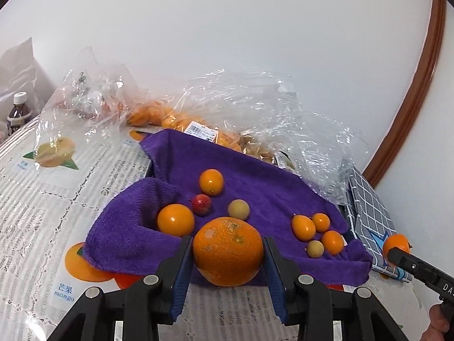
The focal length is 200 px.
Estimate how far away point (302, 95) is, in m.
0.468
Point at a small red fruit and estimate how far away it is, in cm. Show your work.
Location: (200, 204)
Edges: (201, 194), (201, 216)
Size in the image = 216 − 194 = 22 px
Actual size ≈ 2.4 cm
Depth = focal length × actual size ÷ size in the image = 200 × 2.4 ÷ 22 = 21.8 cm
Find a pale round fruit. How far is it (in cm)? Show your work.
Location: (239, 210)
Edges: (228, 205), (249, 212)
Size in the image = √((249 − 228)² + (212 − 205)²) = 22 px
Actual size ≈ 2.7 cm
Depth = focal length × actual size ÷ size in the image = 200 × 2.7 ÷ 22 = 24.5 cm
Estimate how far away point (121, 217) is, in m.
0.140
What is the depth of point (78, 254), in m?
0.126
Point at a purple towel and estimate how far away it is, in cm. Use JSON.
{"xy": [124, 241], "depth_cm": 13.5}
